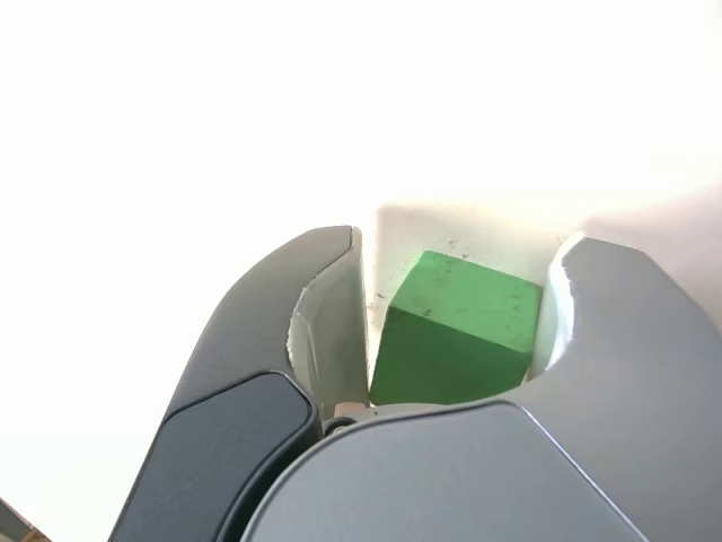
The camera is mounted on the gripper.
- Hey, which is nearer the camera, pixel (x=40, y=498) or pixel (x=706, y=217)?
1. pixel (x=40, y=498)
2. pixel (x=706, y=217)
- 2
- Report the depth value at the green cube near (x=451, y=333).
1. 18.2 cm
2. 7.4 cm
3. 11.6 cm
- 3
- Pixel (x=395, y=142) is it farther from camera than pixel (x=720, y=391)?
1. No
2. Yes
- 2
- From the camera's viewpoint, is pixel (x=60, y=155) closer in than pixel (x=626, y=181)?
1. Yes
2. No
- 2
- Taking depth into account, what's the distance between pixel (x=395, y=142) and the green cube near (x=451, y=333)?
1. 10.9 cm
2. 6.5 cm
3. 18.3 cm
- 2
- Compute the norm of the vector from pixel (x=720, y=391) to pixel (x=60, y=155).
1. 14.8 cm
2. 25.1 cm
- 2
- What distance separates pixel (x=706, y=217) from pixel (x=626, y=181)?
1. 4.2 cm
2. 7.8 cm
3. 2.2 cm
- 3
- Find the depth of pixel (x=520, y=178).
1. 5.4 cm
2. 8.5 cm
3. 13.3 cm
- 3
